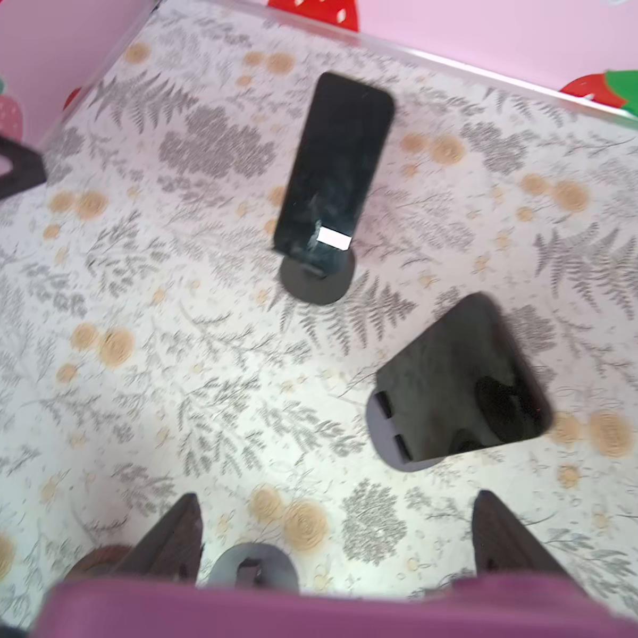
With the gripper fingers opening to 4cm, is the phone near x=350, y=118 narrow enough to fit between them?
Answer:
No
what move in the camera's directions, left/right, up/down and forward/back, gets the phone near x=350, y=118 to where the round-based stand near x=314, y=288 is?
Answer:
3.6cm to the left / 12.5cm down / 9.7cm forward
